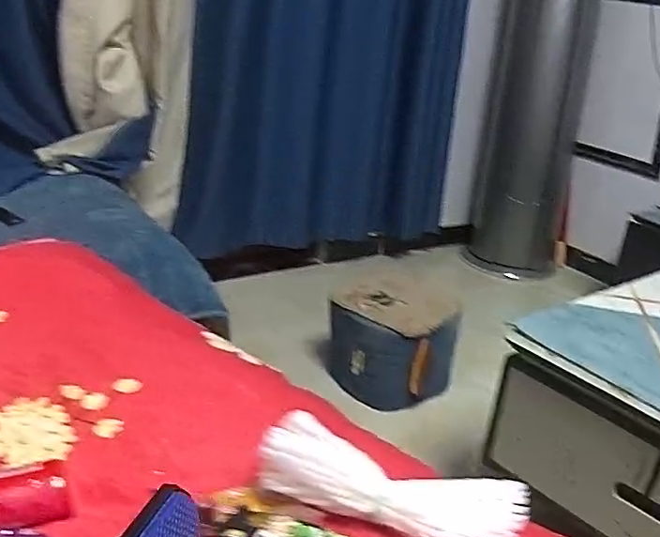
(1) From this vantage point, how far off is point 623,0? Roughly is fine. Tell me briefly.
Solution: I'd say 2.1 metres.
(2) Is point 221,110 more distant from the camera than 3 metres? (Y/N)
Solution: N.
(3) Point 423,77 and point 206,447: which is further from the camera? Tell me briefly.
Solution: The more distant is point 423,77.
(4) Pick the farther one: point 170,271 or point 109,483. Tell me briefly.
Solution: Point 170,271 is further.
(5) From where this photo was taken, how far away is point 295,116? Roughly is fine. Tell me briefly.
Solution: It's roughly 2.0 metres from the lens.
(6) Tell me the distance between point 295,116 and point 423,77. Roughly is fine. Tell me briefly.
Solution: Somewhere around 0.5 metres.
